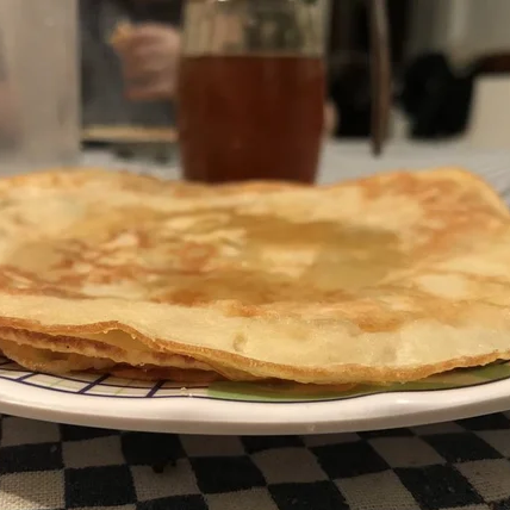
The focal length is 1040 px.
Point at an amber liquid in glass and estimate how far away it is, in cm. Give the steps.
Pixel: (250, 117)
Opposite edges: (179, 122), (322, 112)
Apparent size = √((322 - 179)² + (122 - 112)²) = 143 px
Real size ≈ 7.5 cm
Distance from the camera = focal length × real size / apparent size = 1040 × 7.5 / 143 = 54.5 cm
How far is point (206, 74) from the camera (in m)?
0.539
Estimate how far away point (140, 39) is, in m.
0.681
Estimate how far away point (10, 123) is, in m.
0.560
